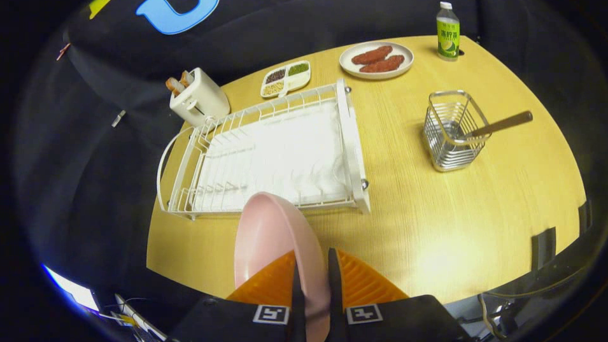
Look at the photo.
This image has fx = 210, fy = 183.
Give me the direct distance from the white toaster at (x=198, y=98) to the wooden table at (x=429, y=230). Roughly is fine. About 61 cm.
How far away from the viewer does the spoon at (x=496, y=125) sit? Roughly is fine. About 16 cm.
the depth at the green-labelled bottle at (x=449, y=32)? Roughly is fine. About 29 cm.
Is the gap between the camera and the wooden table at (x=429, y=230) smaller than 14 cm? No.
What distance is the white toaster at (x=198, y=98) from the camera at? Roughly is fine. About 48 cm.
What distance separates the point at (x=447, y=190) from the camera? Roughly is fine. About 27 cm.
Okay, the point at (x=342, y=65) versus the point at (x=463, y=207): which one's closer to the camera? The point at (x=463, y=207).
